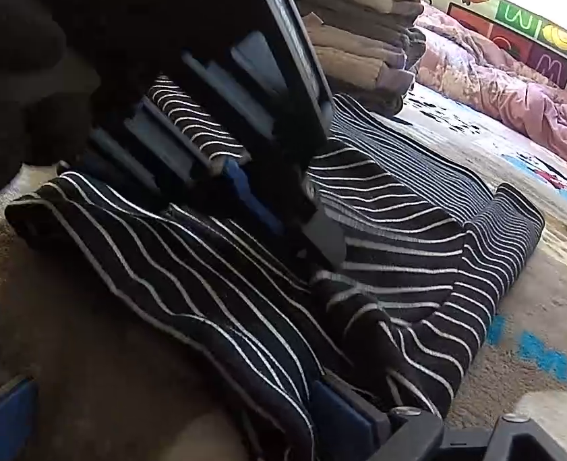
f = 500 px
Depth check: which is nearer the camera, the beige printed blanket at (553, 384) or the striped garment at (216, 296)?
the striped garment
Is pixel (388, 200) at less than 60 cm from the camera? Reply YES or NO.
YES
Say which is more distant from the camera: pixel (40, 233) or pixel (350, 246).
pixel (350, 246)
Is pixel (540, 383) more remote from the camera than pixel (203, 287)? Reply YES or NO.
YES
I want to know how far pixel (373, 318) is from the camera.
about 17.9 cm
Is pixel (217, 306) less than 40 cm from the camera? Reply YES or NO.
YES
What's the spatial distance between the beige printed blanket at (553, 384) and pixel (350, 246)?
about 12.4 cm
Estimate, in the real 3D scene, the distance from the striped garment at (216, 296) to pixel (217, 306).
about 0.5 cm
